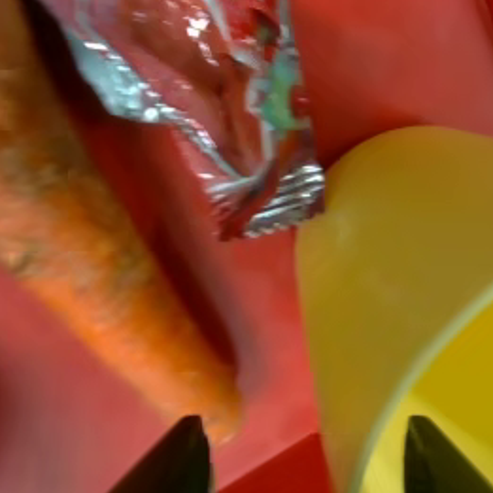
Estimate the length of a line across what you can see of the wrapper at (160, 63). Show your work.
Physical size ≈ 4.0 cm
Endpoints: (85, 78), (291, 38)
Size in the image = sqrt((291 - 85)^2 + (78 - 38)^2) = 210 px
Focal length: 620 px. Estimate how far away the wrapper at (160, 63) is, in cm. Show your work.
Depth = focal length * physical size / size in the image = 620 * 4.0 / 210 = 11.8 cm
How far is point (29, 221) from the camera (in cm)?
10.7
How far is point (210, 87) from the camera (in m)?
0.118
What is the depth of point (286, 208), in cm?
12.2
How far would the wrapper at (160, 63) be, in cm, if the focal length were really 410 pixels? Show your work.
Depth = focal length * physical size / size in the image = 410 * 4.0 / 210 = 7.8 cm
